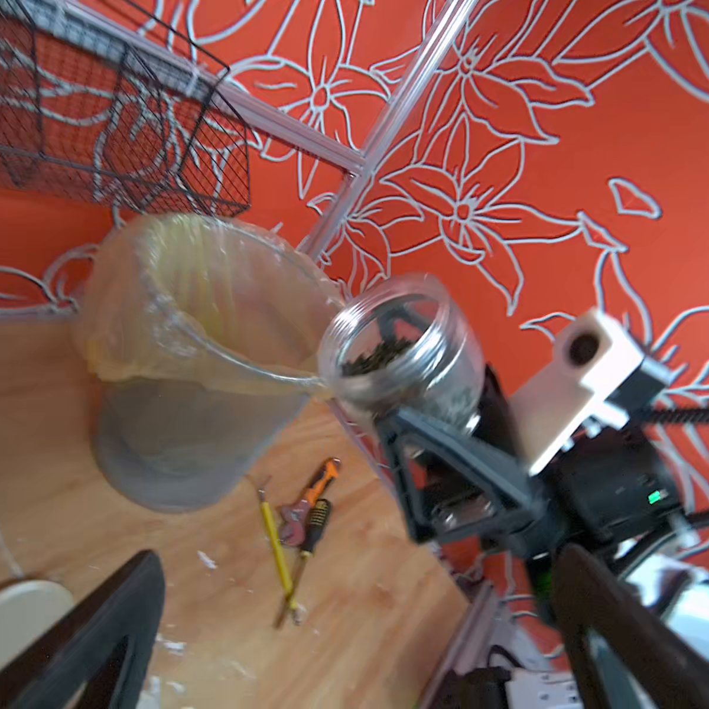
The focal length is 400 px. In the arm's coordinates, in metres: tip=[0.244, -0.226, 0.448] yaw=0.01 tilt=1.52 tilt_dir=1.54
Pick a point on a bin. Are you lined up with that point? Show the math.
Bin: at (173, 442)
Where the gripper would land if it went straight down: below the image
Gap right in the image ≈ -0.047 m
Gap up in the image ≈ 0.301 m
Image right, in the arm's axes = (cos(yaw), sin(yaw)) = (cos(0.01), sin(0.01)) = (1.000, 0.010)
Image up, in the arm's axes = (-sin(yaw), cos(yaw)) = (-0.010, 1.000)
Move = gap right × image right + gap up × image up = -0.047 × (1.000, 0.010) + 0.301 × (-0.010, 1.000) = (-0.050, 0.301) m
New position = tip + move = (0.244, -0.226) + (-0.050, 0.301) = (0.194, 0.075) m
Length of the move = √((-0.050)² + 0.301²) = 0.305 m
Lined up (within 0.02 m)? 0.305 ≥ 0.02, so no
